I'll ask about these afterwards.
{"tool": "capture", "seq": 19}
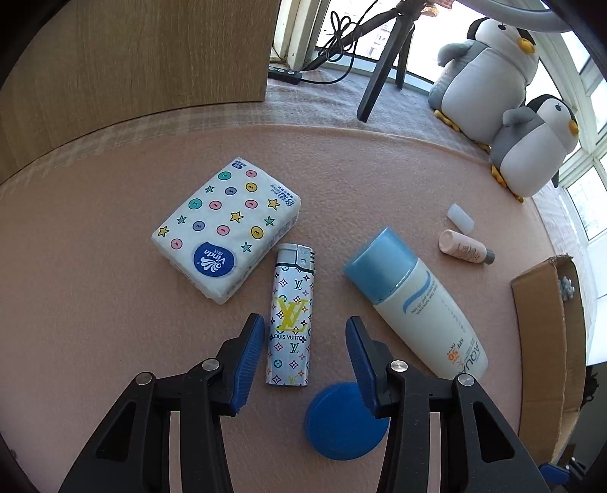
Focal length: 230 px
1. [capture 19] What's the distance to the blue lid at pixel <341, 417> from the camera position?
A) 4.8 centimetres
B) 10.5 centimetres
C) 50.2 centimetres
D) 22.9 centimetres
B
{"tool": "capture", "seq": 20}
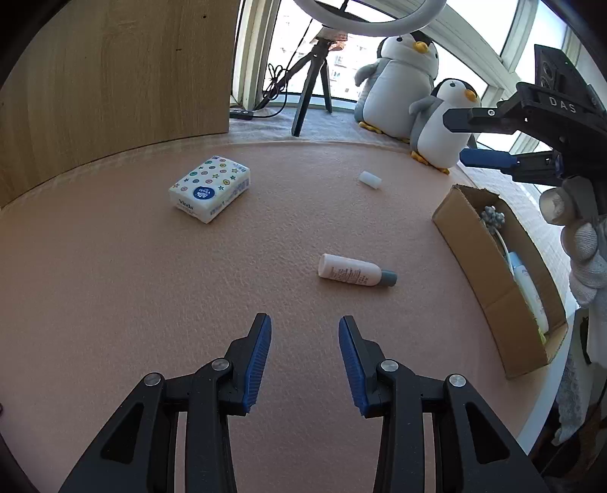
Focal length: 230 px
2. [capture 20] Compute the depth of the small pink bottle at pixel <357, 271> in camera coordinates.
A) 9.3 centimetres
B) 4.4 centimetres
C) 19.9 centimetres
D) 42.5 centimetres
C
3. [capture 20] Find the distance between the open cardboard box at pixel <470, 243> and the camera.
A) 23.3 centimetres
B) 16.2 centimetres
A
